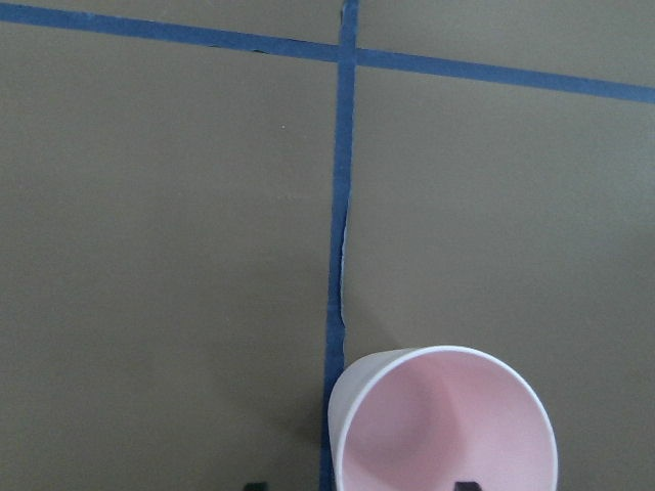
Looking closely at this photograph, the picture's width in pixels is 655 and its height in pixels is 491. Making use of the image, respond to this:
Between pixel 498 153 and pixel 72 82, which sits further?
pixel 498 153

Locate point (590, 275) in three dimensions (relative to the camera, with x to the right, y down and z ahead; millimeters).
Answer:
(141, 15, 255)

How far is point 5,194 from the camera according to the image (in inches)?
8.62

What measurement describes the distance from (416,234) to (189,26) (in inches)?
6.13

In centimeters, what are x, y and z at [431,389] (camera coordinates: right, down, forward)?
(5.2, 7.1, 23.9)

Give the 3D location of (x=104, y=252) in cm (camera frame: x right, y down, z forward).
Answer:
(-10.4, 0.2, 22.3)

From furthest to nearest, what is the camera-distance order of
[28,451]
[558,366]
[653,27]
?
[653,27]
[558,366]
[28,451]

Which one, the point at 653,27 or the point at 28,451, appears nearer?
the point at 28,451

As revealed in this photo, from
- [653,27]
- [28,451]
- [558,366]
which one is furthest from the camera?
[653,27]

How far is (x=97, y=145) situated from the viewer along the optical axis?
0.23 meters

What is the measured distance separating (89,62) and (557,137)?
0.806ft

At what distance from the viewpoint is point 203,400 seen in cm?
22.1

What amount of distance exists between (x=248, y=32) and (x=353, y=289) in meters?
0.14

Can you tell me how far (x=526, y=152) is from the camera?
0.847ft

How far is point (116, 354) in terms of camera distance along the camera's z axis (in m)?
0.22

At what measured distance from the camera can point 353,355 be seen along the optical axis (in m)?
0.23

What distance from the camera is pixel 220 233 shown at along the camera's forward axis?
231 mm

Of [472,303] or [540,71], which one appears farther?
[540,71]

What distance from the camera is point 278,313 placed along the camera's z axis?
230 millimetres

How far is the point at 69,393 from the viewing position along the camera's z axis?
0.21m

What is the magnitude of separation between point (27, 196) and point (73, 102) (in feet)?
0.16

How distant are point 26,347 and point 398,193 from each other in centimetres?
19.0

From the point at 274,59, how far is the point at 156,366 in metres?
0.16
